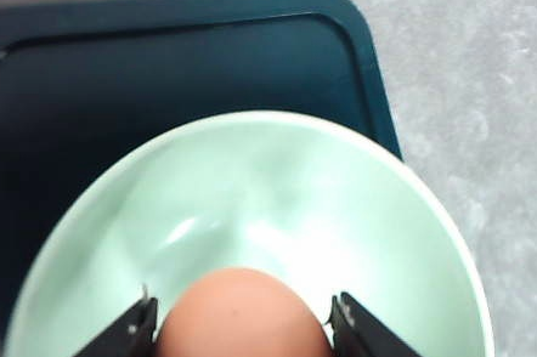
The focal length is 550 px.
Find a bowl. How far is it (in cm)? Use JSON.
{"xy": [288, 196], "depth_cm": 19.5}
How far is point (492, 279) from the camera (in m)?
0.251
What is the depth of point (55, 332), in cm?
14.3
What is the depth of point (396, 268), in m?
0.186
